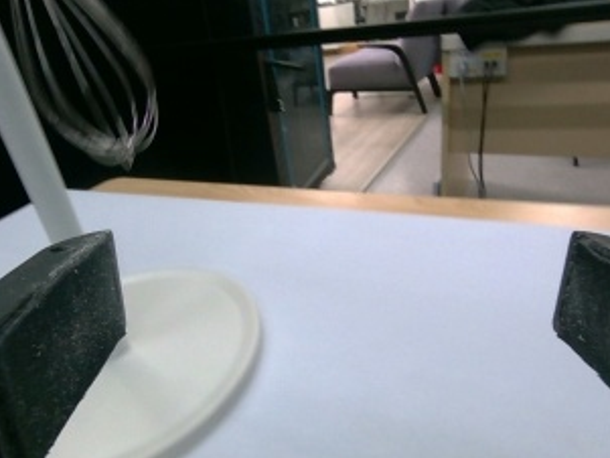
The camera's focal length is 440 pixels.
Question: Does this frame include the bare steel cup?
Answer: No

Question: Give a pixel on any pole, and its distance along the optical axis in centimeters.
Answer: (11, 110), 22.5 centimeters

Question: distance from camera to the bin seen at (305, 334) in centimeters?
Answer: Not in the image

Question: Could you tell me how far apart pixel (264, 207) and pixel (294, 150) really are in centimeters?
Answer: 137.5

